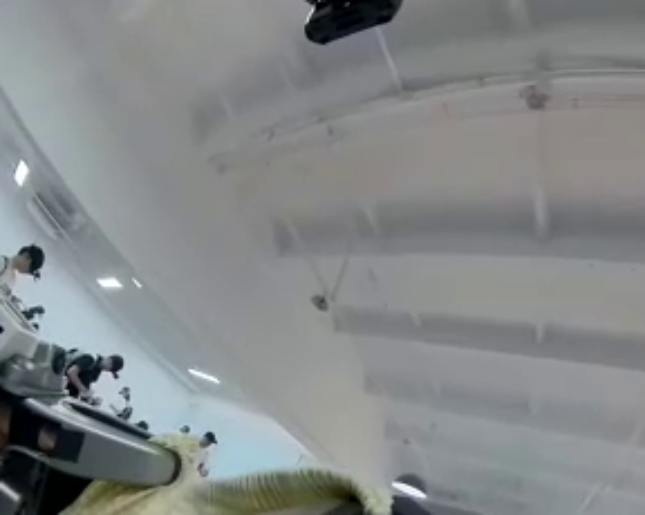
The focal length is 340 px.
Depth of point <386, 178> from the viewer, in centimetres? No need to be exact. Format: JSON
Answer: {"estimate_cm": 292}
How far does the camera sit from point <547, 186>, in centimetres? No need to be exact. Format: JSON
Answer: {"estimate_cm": 217}
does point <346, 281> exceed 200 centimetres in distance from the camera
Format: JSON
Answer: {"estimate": true}
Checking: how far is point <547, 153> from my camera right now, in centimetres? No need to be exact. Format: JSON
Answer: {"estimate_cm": 203}
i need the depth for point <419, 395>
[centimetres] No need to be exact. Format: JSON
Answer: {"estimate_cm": 477}
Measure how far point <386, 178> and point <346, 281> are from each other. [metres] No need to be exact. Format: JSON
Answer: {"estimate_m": 1.56}
